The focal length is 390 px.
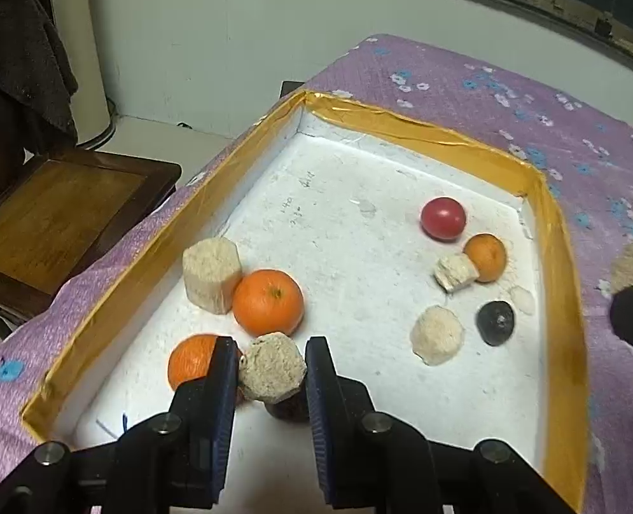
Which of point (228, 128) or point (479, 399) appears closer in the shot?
point (479, 399)

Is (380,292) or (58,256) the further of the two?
(58,256)

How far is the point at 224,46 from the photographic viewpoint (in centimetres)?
137.7

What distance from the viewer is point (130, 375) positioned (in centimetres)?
16.5

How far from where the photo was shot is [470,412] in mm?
181

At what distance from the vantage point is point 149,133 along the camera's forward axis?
1718 mm

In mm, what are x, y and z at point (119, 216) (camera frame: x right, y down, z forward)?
(-352, -72, 639)

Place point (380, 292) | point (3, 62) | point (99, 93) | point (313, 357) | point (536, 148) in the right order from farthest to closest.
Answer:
point (99, 93) → point (3, 62) → point (536, 148) → point (380, 292) → point (313, 357)

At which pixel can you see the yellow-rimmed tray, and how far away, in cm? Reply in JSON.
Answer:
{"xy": [562, 262], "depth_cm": 22.3}

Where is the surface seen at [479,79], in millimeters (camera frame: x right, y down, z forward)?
(239, -248, 484)

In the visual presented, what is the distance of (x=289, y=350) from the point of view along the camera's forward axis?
116mm

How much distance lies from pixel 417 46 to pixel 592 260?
1.527ft

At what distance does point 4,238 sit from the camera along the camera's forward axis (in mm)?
563

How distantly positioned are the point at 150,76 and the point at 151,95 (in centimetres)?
10.3

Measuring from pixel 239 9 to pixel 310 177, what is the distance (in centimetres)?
132.2

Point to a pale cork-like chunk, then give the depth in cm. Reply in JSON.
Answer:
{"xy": [272, 367], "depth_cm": 11.2}

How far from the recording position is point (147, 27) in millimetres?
1391

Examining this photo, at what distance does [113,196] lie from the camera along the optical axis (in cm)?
67.2

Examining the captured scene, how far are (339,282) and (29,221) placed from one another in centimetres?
67.8
